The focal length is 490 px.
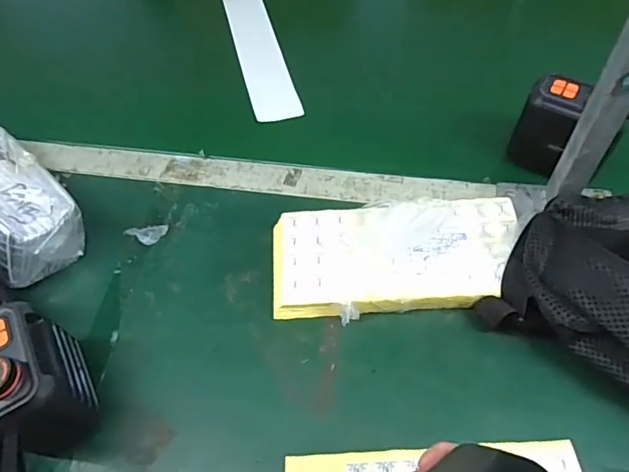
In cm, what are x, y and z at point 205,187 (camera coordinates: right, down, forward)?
(-11.6, -5.2, 51.8)

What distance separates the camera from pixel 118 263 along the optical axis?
47.0 cm

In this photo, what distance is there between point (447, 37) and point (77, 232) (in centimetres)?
65.2

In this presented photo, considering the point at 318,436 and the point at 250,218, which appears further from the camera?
the point at 250,218

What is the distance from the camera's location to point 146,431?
1.267 feet

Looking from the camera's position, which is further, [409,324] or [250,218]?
[250,218]

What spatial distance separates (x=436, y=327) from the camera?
0.42 m

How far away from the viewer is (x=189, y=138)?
1082 mm

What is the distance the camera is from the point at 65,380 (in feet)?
1.14

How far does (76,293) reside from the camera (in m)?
0.46

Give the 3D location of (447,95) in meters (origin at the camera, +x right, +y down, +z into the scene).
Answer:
(0.229, -0.241, 0.830)

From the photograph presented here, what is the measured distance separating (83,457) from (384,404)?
0.23 m

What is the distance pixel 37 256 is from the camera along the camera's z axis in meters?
0.44

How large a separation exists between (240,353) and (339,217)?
0.15m

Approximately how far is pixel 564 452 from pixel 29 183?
1.678ft

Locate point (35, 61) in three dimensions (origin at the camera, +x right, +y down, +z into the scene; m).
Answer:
(-0.618, -0.385, 1.058)

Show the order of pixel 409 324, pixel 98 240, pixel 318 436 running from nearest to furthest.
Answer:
pixel 318 436 < pixel 409 324 < pixel 98 240

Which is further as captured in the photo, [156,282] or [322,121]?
[322,121]

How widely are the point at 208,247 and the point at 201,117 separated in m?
0.66

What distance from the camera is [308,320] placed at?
1.410 ft

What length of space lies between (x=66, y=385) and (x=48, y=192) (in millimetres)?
201

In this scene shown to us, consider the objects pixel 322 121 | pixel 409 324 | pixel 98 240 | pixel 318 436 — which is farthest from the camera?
pixel 322 121

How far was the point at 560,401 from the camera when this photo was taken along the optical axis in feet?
1.27
